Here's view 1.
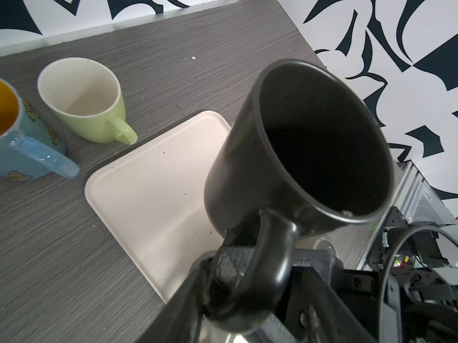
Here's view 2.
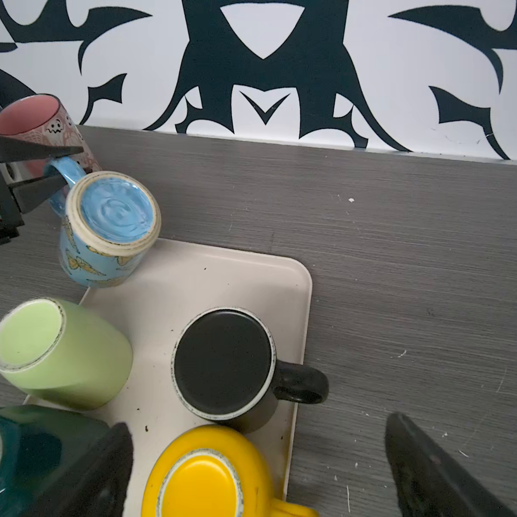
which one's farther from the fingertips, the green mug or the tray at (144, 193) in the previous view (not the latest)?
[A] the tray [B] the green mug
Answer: [B] the green mug
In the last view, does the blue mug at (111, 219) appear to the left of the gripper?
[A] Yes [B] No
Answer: [A] Yes
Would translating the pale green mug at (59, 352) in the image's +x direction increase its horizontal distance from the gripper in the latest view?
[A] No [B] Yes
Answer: [A] No
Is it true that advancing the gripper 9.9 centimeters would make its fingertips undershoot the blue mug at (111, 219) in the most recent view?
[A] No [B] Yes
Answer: [B] Yes
